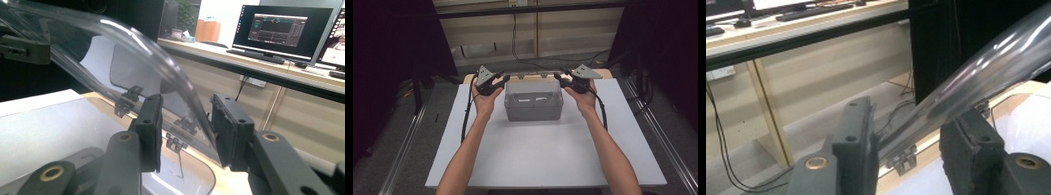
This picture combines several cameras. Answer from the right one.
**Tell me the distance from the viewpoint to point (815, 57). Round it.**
~56 inches

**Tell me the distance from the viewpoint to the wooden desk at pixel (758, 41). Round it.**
~37 inches

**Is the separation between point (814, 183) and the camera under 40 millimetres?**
no

